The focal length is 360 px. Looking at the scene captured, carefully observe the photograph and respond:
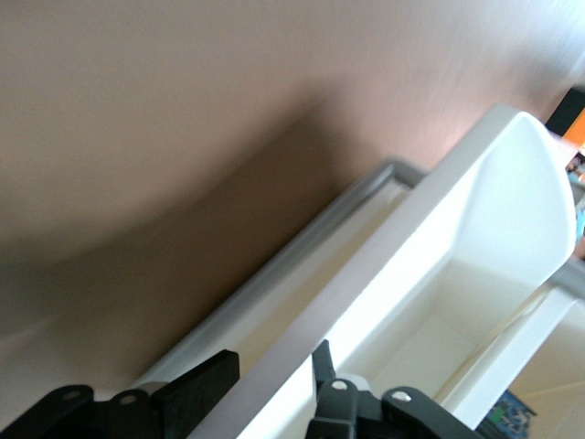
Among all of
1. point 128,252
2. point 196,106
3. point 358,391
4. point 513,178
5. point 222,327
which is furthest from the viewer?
point 222,327

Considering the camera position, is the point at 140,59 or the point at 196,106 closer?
the point at 140,59

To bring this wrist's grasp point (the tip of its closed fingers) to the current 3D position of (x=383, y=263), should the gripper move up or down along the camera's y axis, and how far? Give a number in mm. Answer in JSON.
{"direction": "up", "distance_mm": 46}

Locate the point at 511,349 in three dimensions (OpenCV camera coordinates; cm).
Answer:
(12.8, 7.5, 20.9)

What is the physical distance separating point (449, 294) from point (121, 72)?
0.884 feet

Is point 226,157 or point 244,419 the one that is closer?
point 244,419

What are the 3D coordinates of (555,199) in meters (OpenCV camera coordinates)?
(0.136, -0.012, 0.183)

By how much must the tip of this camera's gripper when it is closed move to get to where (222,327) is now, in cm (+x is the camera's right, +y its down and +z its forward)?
(-3.7, 0.6, 6.7)

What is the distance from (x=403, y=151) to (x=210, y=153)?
0.184m

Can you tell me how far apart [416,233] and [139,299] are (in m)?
0.146

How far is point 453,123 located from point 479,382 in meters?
0.222

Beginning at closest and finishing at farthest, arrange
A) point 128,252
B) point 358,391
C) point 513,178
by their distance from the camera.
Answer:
point 358,391, point 128,252, point 513,178

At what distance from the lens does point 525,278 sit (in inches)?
9.00

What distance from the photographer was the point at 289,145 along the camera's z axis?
0.631ft

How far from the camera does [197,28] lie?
123 millimetres

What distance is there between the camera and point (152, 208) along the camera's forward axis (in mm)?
158

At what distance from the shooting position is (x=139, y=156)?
0.139m

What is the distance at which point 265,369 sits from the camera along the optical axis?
0.129m

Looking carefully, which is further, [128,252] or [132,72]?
[128,252]

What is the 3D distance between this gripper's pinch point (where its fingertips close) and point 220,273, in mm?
77

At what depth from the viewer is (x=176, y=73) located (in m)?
0.128

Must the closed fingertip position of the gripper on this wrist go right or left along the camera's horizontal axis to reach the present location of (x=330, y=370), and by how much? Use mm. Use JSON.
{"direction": "right", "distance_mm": 23}

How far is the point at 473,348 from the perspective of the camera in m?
0.292

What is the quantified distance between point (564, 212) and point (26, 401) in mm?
297

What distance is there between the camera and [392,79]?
216mm

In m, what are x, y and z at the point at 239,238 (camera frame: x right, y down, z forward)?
(-0.034, 0.009, 0.215)

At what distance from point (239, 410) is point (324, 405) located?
0.116 ft
